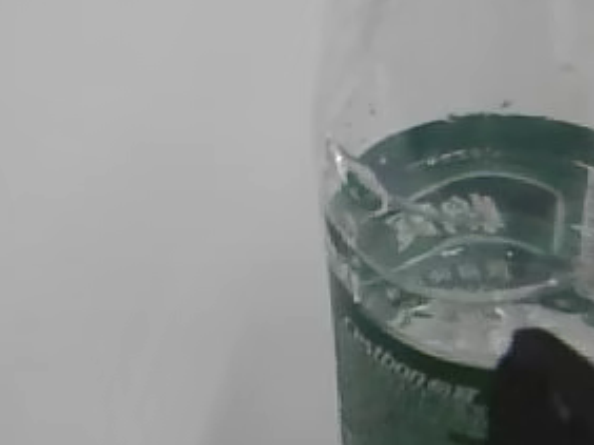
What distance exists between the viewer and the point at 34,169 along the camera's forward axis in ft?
1.033

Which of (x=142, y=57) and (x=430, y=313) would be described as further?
(x=142, y=57)

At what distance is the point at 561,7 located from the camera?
35.2cm

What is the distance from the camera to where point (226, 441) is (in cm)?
23.5

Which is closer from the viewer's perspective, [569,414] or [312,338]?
[569,414]

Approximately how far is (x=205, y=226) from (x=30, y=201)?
2.23 inches

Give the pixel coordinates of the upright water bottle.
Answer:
(521,188)

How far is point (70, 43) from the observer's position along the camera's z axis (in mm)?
368

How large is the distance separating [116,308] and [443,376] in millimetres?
137

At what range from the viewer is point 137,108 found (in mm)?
334

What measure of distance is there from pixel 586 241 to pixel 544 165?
1.2cm

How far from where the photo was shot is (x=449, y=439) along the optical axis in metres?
0.157

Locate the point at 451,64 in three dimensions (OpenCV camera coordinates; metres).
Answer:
(0.050, -0.051, 0.334)

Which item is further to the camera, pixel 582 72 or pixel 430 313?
pixel 582 72

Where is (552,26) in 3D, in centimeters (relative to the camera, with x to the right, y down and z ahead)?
(8.4, -6.5, 34.4)

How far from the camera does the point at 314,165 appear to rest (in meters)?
0.303

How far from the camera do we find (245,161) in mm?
308

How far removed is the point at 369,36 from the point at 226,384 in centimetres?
15.1
